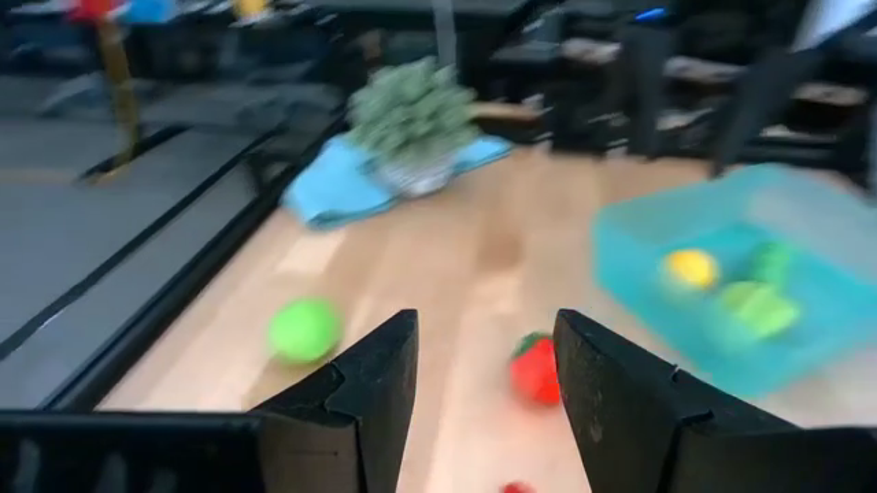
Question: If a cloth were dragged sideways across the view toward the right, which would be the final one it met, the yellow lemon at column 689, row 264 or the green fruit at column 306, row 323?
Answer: the yellow lemon

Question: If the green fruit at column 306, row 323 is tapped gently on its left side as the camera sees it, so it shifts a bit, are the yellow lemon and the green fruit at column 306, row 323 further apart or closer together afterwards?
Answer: closer together

